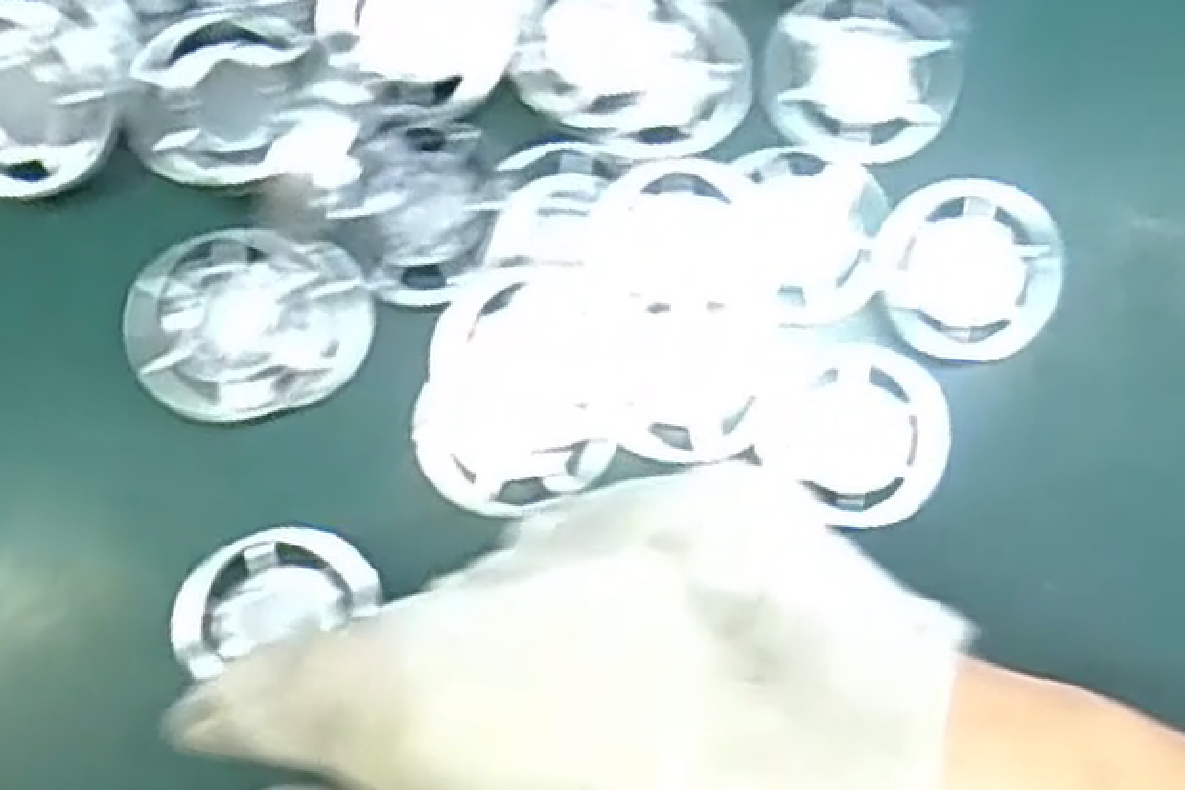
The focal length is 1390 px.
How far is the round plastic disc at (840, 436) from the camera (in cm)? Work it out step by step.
Opposite edges: (752, 447), (951, 447)
True size: about 4.4 cm
Size in the image = 951 - 752 = 199 px
Distance = focal length * true size / size in the image = 1390 * 4.4 / 199 = 30.7 cm
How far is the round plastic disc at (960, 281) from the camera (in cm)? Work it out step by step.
Opposite edges: (876, 269), (1065, 269)
True size: about 4.3 cm
Size in the image = 1065 - 876 = 189 px
Distance = focal length * true size / size in the image = 1390 * 4.3 / 189 = 31.6 cm
